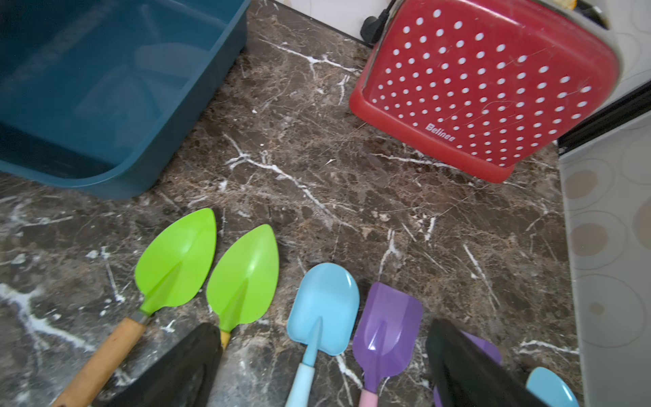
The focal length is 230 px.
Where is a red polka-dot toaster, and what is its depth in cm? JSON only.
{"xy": [485, 77], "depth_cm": 25.5}
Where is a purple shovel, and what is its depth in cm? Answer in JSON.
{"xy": [392, 315], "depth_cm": 26.0}
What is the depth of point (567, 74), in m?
0.23
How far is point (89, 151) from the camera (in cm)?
27.8
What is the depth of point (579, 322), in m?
0.38
